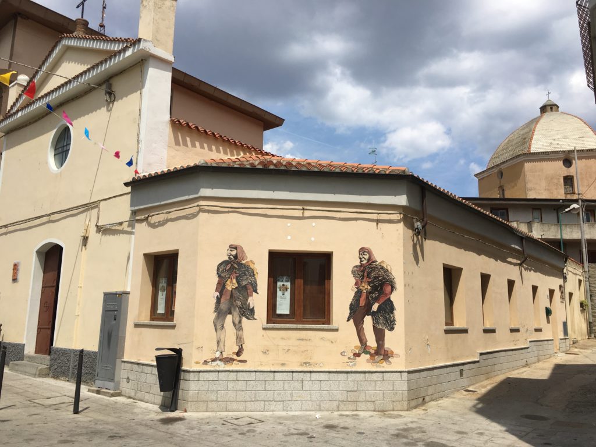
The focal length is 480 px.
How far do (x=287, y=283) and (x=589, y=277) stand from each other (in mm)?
27057

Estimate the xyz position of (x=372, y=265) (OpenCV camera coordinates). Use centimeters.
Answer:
(142, 79, 906)

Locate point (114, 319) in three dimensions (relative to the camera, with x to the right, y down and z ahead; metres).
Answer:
(-3.92, 2.06, 10.23)

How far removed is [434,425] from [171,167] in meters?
7.79

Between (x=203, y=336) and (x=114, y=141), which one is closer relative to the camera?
(x=203, y=336)

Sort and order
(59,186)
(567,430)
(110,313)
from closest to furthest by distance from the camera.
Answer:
1. (567,430)
2. (110,313)
3. (59,186)

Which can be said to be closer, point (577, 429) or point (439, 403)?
point (577, 429)

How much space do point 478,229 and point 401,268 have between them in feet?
13.9

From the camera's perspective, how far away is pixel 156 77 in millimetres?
11156

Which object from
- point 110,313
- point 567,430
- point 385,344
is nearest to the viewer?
point 567,430

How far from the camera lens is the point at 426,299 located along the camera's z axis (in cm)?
977

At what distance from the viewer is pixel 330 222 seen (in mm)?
9211

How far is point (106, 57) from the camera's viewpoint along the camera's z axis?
12258mm

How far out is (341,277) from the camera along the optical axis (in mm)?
9023

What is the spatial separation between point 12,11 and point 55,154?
809 centimetres

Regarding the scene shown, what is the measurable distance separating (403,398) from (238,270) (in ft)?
12.4

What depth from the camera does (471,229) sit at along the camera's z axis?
11938 millimetres

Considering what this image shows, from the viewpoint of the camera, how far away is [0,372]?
830 cm

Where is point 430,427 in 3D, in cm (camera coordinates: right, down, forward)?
(209, 322, 756)

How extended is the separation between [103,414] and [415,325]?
19.2 ft

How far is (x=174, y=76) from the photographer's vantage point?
522 inches

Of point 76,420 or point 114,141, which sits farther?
point 114,141

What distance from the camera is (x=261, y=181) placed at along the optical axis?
919cm
